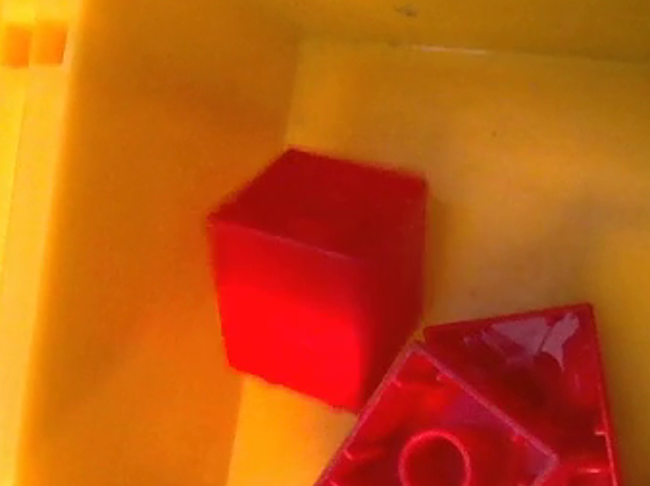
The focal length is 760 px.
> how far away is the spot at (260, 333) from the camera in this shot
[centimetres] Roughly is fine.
16 cm
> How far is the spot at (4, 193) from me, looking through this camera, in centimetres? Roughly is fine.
12 cm
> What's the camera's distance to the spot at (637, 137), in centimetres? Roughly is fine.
16 cm
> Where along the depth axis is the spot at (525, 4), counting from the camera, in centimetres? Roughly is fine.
14 cm
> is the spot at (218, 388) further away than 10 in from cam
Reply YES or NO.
NO
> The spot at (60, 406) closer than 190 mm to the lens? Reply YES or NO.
YES
